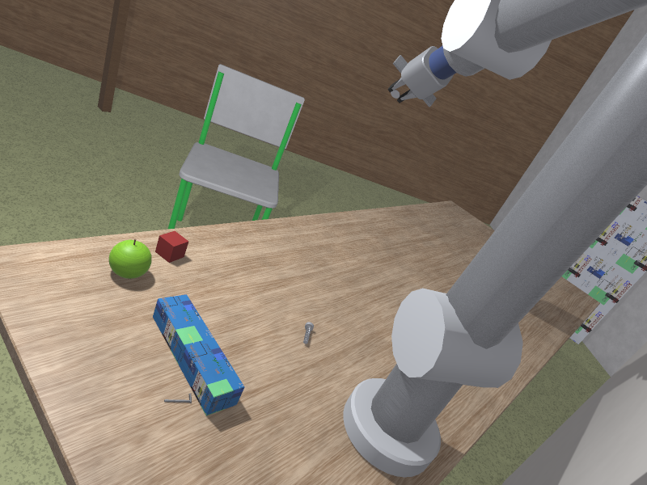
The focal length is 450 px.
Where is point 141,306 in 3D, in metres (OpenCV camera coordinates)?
(-0.274, 0.097, 0.672)

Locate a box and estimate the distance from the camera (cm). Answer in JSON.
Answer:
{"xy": [197, 354], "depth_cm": 58.9}

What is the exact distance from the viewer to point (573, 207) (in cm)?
42.0

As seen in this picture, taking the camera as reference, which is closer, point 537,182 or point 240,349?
point 537,182

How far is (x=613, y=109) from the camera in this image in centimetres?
39.0

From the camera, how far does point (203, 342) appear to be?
610 millimetres

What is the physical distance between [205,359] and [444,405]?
319 millimetres

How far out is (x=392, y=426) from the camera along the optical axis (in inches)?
23.63

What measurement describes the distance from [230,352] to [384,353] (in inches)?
11.40

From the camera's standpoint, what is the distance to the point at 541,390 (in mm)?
2433

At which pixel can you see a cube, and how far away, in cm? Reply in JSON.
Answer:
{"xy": [171, 246], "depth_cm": 76.7}

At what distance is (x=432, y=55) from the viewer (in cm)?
76.1

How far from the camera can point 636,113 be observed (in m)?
0.377

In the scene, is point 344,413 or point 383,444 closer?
point 383,444

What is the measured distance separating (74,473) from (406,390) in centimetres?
38.3

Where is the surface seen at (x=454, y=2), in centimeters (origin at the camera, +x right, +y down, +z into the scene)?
(20.2, -36.8, 68.5)

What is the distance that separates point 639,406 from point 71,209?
2264 millimetres

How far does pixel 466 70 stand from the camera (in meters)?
0.714

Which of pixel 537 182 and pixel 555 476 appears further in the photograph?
pixel 555 476
